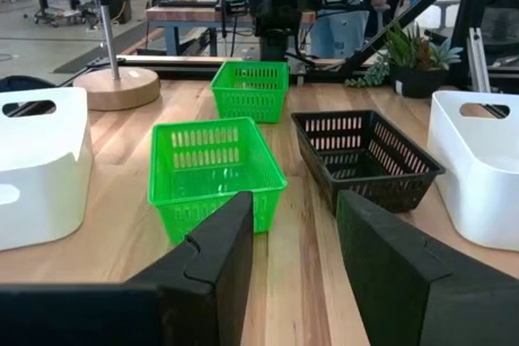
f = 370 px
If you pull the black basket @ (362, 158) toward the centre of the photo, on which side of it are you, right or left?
left
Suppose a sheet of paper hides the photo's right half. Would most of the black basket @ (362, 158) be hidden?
yes
